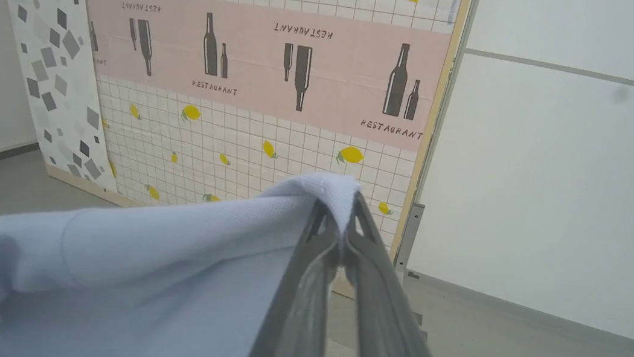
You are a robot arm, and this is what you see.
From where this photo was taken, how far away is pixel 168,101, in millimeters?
It's 1079 mm away.
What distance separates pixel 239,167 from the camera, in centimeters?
Looks like 107.3 cm.
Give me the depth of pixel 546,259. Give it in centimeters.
Maybe 96.0 cm.
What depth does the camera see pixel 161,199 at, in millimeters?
About 1303 mm.
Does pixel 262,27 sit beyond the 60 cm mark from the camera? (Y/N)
Y
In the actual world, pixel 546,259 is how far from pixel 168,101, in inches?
55.7 in
